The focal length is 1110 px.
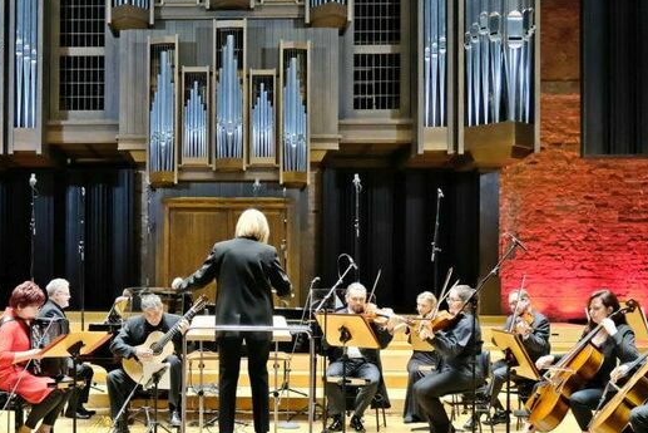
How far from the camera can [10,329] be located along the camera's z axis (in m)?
6.03

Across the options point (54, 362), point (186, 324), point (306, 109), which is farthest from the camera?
point (306, 109)

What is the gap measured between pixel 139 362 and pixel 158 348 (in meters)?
0.21

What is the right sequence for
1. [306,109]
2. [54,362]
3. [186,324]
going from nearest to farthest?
1. [186,324]
2. [54,362]
3. [306,109]

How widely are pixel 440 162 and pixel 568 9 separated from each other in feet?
7.32

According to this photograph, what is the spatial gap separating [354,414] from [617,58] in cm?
578

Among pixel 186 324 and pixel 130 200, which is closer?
pixel 186 324

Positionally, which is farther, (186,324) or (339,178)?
(339,178)

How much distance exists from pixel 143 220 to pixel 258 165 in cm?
134

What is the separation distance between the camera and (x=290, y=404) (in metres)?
7.83

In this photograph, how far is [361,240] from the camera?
1180 cm

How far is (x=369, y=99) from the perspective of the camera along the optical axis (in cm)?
1113

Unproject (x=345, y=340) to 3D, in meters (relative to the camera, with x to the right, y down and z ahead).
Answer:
(0.12, 0.73, 6.55)

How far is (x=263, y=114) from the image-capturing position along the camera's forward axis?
1042cm

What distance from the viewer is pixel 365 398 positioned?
7366mm

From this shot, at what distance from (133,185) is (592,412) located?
657cm

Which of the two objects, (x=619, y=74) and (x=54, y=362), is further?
(x=619, y=74)

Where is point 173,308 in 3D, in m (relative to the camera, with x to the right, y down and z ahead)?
(-1.24, 0.76, 9.08)

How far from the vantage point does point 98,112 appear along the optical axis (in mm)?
10766

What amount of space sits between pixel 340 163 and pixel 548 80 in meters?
2.34

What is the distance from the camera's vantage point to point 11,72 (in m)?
10.5

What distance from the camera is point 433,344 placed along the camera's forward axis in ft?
22.9

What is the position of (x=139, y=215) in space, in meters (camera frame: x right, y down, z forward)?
(-1.90, -0.02, 11.32)
